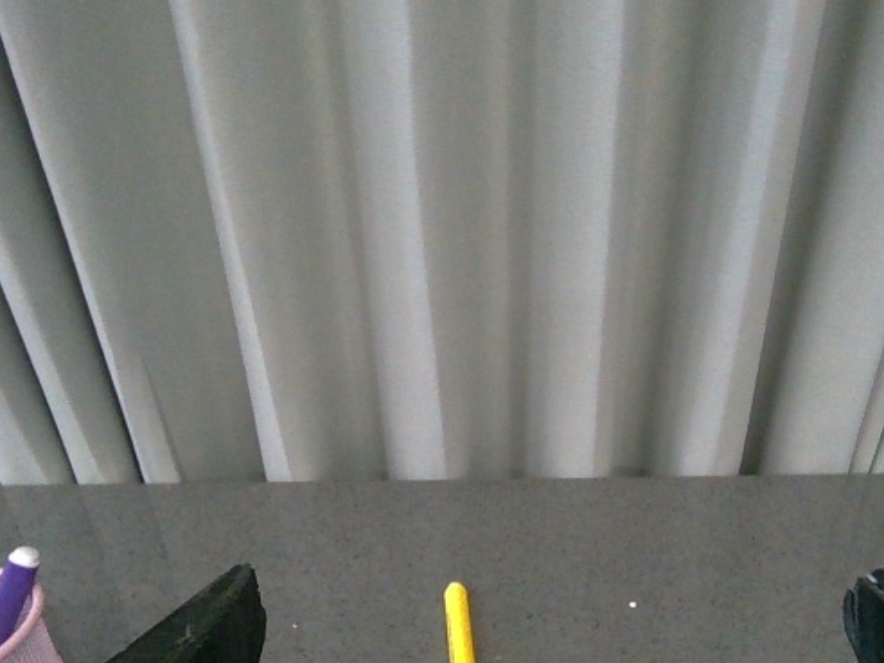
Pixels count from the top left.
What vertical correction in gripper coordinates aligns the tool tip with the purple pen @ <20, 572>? down 7.2 in
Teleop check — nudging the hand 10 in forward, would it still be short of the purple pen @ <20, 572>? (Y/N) N
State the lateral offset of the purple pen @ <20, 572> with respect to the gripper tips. left 10.0 in
